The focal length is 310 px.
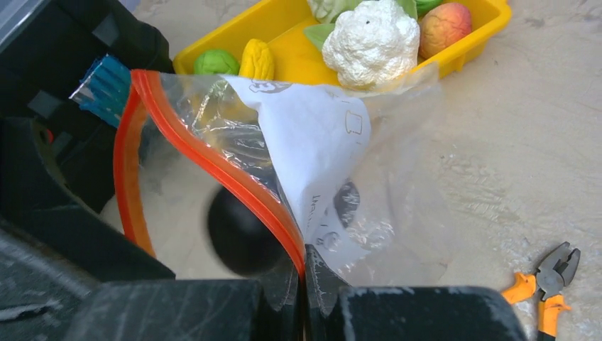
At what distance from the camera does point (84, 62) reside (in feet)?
1.11

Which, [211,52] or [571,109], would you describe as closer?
[571,109]

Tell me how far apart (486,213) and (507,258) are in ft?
0.16

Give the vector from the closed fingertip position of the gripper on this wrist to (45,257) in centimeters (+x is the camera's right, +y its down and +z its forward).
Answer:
(-7.4, -1.2, -5.8)

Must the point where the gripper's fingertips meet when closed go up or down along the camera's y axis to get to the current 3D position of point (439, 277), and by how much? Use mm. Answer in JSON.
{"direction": "down", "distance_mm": 69}

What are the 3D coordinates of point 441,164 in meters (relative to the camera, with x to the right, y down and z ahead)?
(0.155, -0.011, 0.353)

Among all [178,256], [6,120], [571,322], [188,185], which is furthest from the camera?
[188,185]

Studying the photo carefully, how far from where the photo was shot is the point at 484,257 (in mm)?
308

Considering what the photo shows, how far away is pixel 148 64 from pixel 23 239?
0.35 meters

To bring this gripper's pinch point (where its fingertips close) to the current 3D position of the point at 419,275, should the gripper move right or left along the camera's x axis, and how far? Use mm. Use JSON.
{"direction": "right", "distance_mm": 119}

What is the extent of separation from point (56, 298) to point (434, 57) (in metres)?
0.36

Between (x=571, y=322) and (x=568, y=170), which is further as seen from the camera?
(x=568, y=170)

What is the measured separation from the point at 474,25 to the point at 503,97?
3.74 inches

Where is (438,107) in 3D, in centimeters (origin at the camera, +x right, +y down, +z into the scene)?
(16.3, -8.3, 38.0)

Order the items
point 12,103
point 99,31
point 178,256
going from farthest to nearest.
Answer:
point 178,256 → point 99,31 → point 12,103

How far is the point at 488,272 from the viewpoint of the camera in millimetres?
302

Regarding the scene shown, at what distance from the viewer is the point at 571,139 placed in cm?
32.9

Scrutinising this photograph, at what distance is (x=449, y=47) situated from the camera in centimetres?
33.5

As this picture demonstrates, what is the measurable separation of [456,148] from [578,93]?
0.15 meters

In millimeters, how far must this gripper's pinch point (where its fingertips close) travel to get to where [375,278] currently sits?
203

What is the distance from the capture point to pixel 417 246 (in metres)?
0.33

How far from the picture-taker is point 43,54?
0.31 metres

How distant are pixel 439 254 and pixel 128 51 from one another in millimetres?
413

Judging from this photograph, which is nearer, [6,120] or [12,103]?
[6,120]

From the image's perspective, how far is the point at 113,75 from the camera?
0.35 m

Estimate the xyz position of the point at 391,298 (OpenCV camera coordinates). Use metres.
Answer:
(0.009, 0.013, 0.033)

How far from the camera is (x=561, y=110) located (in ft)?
1.12
